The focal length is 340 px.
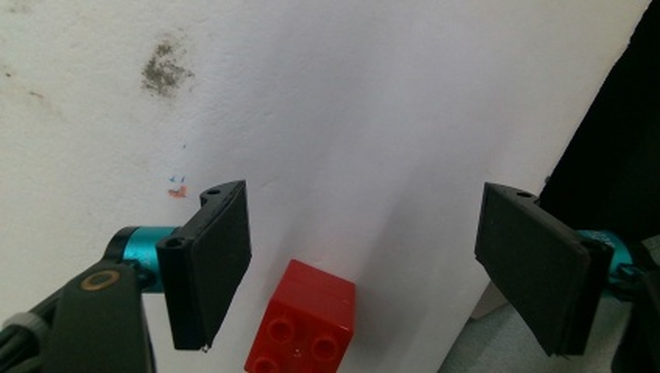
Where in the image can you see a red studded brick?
[302,319]

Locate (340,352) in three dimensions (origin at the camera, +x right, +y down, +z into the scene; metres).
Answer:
(0.003, 0.053, 0.108)

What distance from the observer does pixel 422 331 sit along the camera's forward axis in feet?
0.473

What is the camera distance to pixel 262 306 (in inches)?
5.81

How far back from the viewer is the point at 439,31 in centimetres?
12.4

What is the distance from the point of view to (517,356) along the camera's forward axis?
0.143 m

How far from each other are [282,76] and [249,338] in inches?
4.46

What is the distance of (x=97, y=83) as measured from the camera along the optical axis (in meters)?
0.140

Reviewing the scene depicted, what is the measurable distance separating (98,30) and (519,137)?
17.3 centimetres

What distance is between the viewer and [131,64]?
13.8 centimetres

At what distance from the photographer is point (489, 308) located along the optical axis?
0.479 feet

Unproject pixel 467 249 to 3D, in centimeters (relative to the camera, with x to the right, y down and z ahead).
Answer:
(5.6, 2.5, 13.6)

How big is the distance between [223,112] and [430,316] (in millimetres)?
121

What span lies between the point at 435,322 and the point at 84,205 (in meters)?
0.161

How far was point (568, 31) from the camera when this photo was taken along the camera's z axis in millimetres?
120
